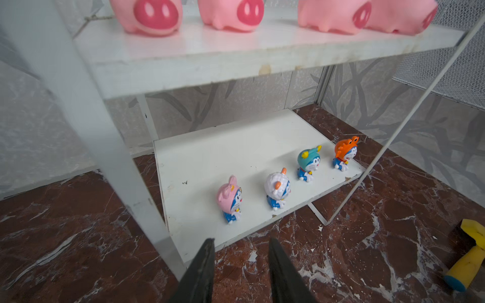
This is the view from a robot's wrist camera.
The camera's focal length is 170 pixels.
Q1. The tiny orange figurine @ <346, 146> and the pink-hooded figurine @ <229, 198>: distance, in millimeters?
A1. 180

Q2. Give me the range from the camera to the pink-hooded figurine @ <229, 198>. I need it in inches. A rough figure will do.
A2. 7

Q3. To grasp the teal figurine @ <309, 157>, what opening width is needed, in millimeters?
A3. 26

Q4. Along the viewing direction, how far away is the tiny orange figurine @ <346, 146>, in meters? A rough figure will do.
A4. 0.24

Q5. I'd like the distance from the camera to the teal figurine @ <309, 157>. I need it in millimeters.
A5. 220

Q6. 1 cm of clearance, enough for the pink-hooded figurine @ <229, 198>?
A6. no

